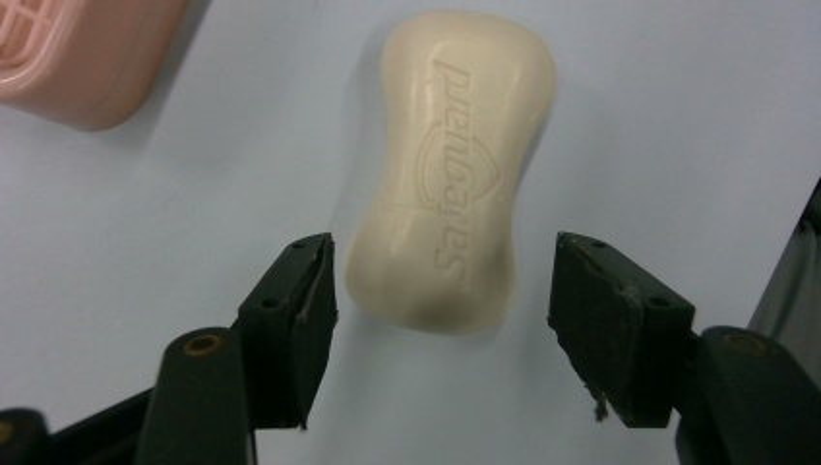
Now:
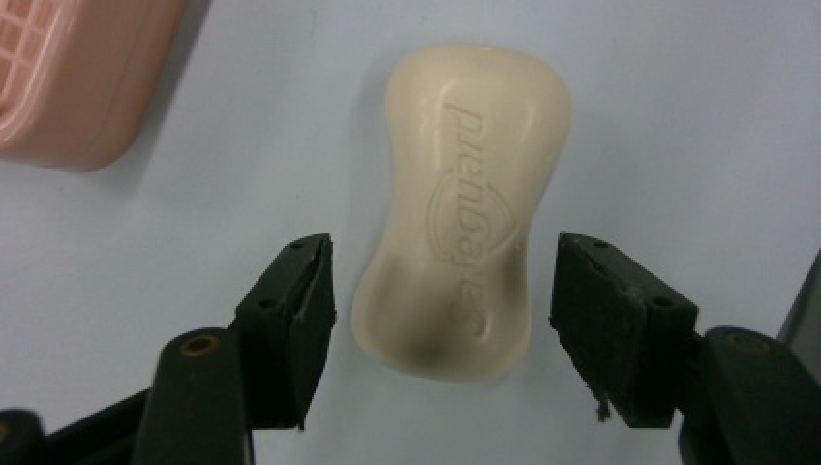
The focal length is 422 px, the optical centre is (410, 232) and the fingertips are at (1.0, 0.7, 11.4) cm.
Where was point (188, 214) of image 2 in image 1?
[192, 173]
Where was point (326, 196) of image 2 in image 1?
[323, 160]
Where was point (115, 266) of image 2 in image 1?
[118, 224]
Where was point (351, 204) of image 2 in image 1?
[347, 167]
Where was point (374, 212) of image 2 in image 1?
[368, 175]
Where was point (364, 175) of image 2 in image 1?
[360, 140]
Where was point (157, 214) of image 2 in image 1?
[162, 173]
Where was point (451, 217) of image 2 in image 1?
[438, 167]
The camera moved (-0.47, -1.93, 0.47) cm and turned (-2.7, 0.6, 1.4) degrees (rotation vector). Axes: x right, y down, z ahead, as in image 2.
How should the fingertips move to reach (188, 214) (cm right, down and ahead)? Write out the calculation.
Match in image 1: (192, 173)
Lens distortion: small
Corrected for the turn = (192, 173) rotated by (2.7, -0.6, -1.4) degrees = (183, 158)
Parallax in y = 158 - 214 = -56 px
Pixels from centre = 158 - 232 = -74 px
Depth = (focal length · move down - pixels from centre · move ahead) / parallax = (422 · (-1.93) - (-74) · 0.47) / (-56) = (-814.46 - (-34.78)) / (-56) = -779.68 / (-56) = 13.9 cm
Right of the camera = (x - centre x) · depth / focal length = (188 - 410) · 13.9 / 422 = -7.3 cm
Down from the camera = (y - centre y) · depth / focal length = (214 - 232) · 13.9 / 422 = -0.6 cm
From the fingertips = (right, down, depth) - fingertips = (-7.3, -0.6, 13.9) - (1.0, 0.7, 11.4) = (-8.3, -1.3, 2.5) cm
Between the fingers? no
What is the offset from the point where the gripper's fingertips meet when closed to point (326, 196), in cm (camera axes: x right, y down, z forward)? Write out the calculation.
Match in image 1: (323, 160)
Lens distortion: small
Corrected for the turn = (323, 160) rotated by (2.7, -0.6, -1.4) degrees = (316, 141)
Parallax in y = 141 - 196 = -55 px
Pixels from centre = 141 - 232 = -91 px
Depth = (focal length · move down - pixels from centre · move ahead) / parallax = (422 · (-1.93) - (-91) · 0.47) / (-55) = (-814.46 - (-42.77)) / (-55) = -771.69 / (-55) = 14.0 cm
Right of the camera = (x - centre x) · depth / focal length = (326 - 410) · 14.0 / 422 = -2.8 cm
Down from the camera = (y - centre y) · depth / focal length = (196 - 232) · 14.0 / 422 = -1.2 cm
From the fingertips = (right, down, depth) - fingertips = (-2.8, -1.2, 14.0) - (1.0, 0.7, 11.4) = (-3.8, -1.9, 2.6) cm
Between the fingers? no
